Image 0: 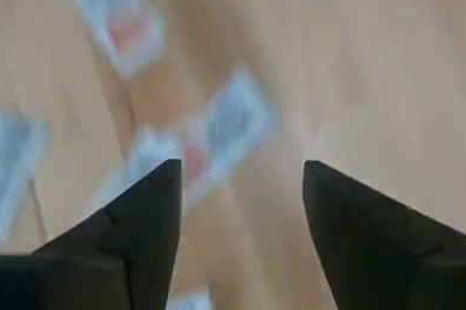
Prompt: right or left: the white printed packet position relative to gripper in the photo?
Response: left

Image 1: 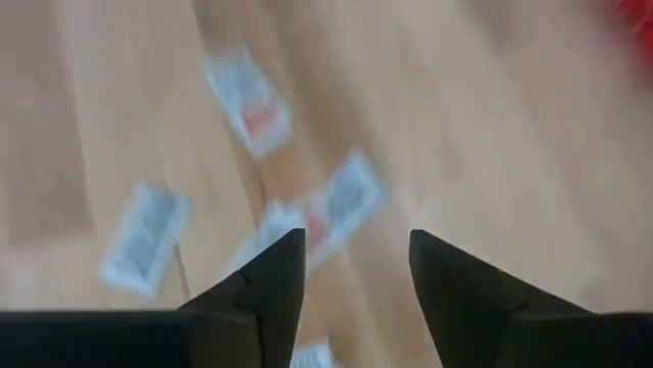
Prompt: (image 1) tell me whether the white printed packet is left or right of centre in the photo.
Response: left

